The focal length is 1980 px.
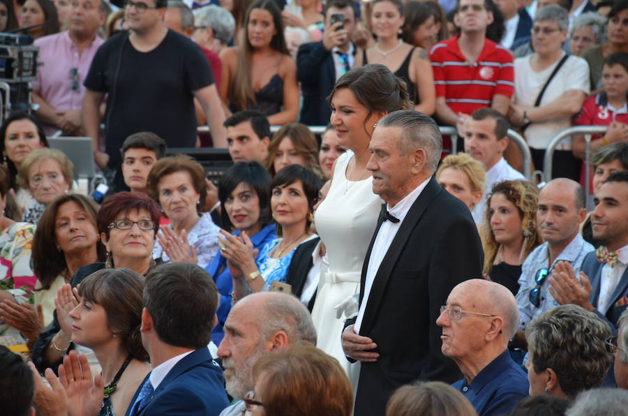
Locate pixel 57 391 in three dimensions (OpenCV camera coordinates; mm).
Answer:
(-1070, 764, 8258)

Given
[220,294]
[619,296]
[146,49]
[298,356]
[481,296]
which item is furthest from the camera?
[146,49]

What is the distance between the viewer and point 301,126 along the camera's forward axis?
1502cm

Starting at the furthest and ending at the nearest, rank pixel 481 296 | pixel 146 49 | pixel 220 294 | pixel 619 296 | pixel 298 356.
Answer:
pixel 146 49 > pixel 220 294 > pixel 619 296 > pixel 481 296 > pixel 298 356

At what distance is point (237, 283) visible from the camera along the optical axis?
39.9ft

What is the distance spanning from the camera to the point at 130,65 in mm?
16922

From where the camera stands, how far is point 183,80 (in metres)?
16.9

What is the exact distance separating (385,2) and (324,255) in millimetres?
6661

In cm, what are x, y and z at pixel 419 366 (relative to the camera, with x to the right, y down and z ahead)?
(44, 67, 830)

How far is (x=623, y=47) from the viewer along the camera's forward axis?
717 inches

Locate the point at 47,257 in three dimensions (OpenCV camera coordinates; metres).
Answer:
(-1.68, 0.31, 12.46)

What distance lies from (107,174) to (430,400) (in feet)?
38.6

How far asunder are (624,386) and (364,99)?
2133 millimetres

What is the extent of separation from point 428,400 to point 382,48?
11558 millimetres

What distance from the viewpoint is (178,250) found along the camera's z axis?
12.4 m

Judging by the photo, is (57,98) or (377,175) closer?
(377,175)

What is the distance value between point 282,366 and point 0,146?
10.3m

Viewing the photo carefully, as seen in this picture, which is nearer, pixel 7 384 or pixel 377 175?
pixel 7 384

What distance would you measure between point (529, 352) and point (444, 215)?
68 centimetres

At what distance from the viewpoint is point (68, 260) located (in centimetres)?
1253

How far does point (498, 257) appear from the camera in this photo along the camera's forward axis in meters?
12.9

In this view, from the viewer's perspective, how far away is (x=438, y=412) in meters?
5.72

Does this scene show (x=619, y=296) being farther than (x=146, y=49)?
No
